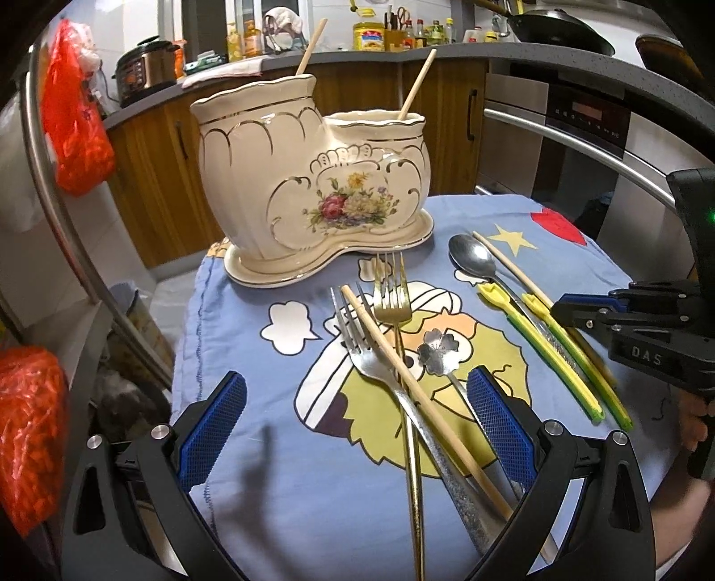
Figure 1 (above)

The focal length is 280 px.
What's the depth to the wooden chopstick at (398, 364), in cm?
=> ~13.8 cm
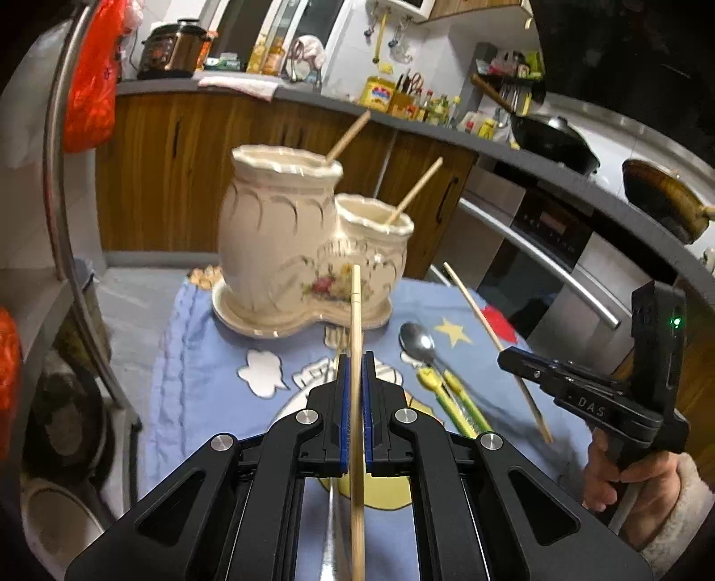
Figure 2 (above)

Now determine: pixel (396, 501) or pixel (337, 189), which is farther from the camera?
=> Pixel (337, 189)
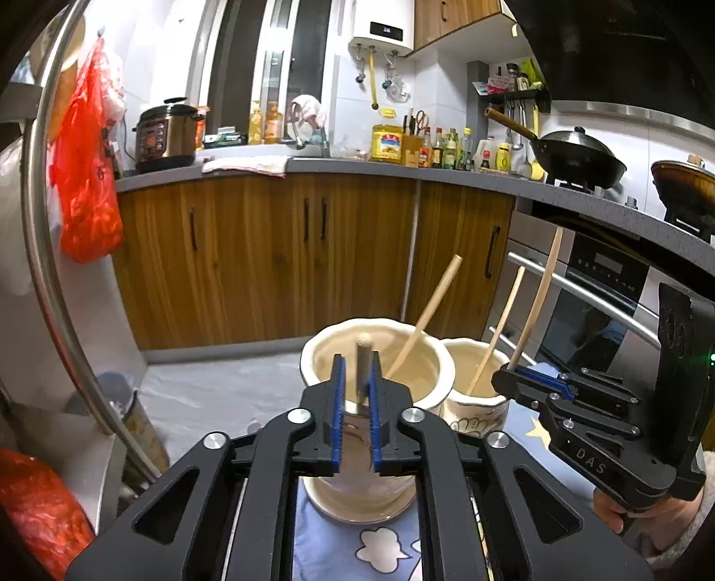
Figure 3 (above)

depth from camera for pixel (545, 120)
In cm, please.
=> ~84.2 cm
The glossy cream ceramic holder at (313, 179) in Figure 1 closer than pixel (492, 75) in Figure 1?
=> Yep
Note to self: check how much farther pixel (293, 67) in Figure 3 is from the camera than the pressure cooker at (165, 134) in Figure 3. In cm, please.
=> ~51.2 cm
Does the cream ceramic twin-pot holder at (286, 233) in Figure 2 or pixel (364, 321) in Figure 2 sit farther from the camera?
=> Pixel (364, 321) in Figure 2
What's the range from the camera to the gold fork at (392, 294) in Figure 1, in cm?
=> ~20.5 cm
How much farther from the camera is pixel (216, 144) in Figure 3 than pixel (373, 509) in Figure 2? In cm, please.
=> 100.3 cm
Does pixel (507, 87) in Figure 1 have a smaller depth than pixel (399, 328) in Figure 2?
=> Nope
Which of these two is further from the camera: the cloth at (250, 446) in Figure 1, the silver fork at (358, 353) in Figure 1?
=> The silver fork
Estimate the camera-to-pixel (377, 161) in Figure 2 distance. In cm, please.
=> ~104.7 cm
